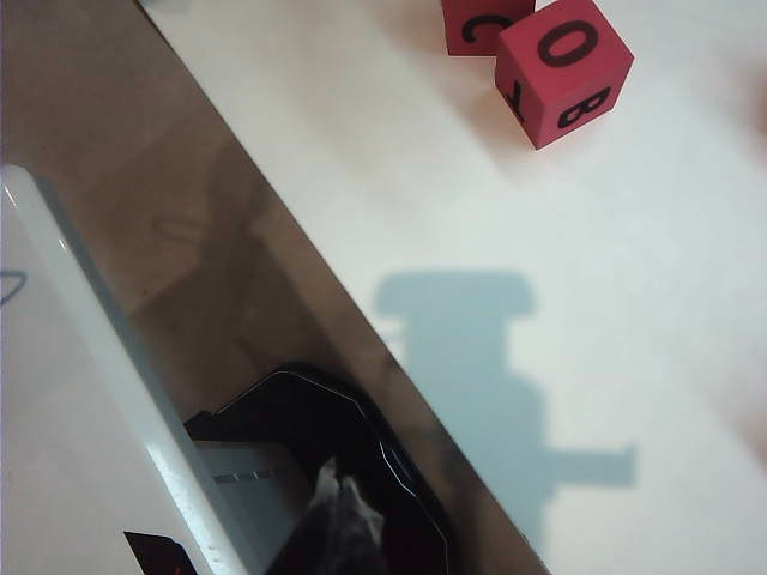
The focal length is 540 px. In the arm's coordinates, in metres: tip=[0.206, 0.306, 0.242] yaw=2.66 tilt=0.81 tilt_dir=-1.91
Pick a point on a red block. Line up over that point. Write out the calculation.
Red block: at (563, 62)
Spot straight below the gripper: (436, 447)
Offset right in the picture ≈ 0.070 m
Offset up in the picture ≈ 0.194 m
Picture right, in the arm's axes = (cos(yaw), sin(yaw)) = (cos(2.66), sin(2.66)) = (-0.886, 0.463)
Picture up, in the arm's axes = (-sin(yaw), cos(yaw)) = (-0.463, -0.886)
Move = offset right · picture right + offset up · picture up = 0.070 · (-0.886, 0.463) + 0.194 · (-0.463, -0.886) = (-0.152, -0.139) m
New position = tip + move = (0.206, 0.306) + (-0.152, -0.139) = (0.054, 0.167) m
Length of the move = √((-0.152)² + (-0.139)²) = 0.206 m
Already lined up (within 0.02 m)? 0.206 ≥ 0.02, so no
